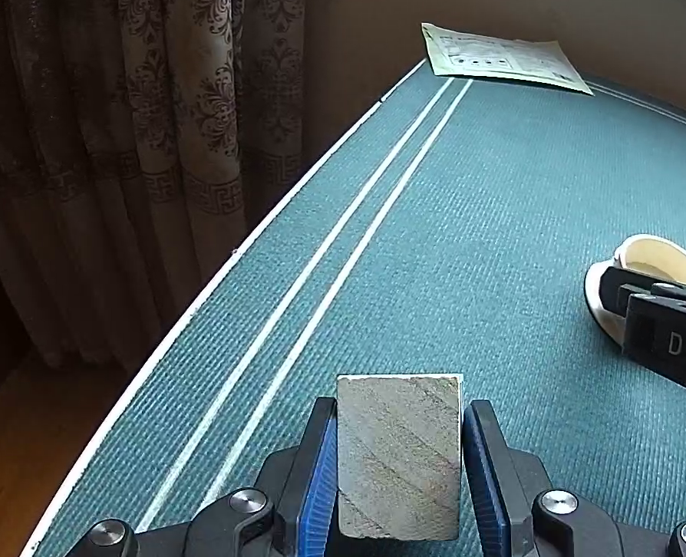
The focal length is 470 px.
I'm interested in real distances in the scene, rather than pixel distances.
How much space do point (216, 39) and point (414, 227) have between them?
386mm

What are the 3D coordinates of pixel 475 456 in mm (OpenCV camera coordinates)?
(28, 39, 96)

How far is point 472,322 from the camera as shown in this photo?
0.178m

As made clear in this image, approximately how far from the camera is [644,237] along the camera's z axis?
180 millimetres

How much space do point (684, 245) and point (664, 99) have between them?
299 millimetres

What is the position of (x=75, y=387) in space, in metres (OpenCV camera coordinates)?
(-0.587, 0.228, 0.890)

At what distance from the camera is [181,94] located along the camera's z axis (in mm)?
522

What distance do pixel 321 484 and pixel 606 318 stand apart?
144mm

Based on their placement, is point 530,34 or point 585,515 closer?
point 585,515

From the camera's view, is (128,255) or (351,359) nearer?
(351,359)

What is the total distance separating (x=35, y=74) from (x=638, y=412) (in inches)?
27.89

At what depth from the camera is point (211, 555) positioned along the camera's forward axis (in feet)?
0.214

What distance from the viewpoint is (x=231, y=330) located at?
0.565ft

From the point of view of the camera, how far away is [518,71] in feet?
1.162

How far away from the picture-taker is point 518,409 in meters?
0.151

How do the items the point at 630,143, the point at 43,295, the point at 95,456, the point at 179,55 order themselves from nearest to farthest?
the point at 95,456 < the point at 630,143 < the point at 179,55 < the point at 43,295

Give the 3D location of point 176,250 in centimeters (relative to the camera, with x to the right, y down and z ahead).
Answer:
(-25.4, -4.3, 68.4)

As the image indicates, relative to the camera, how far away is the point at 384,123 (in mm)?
283

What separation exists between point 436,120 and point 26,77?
55.3 centimetres

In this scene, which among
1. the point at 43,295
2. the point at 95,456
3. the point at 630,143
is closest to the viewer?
the point at 95,456

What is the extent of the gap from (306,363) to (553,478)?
0.093 m

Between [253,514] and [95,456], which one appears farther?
[95,456]

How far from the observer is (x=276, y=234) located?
0.689 ft
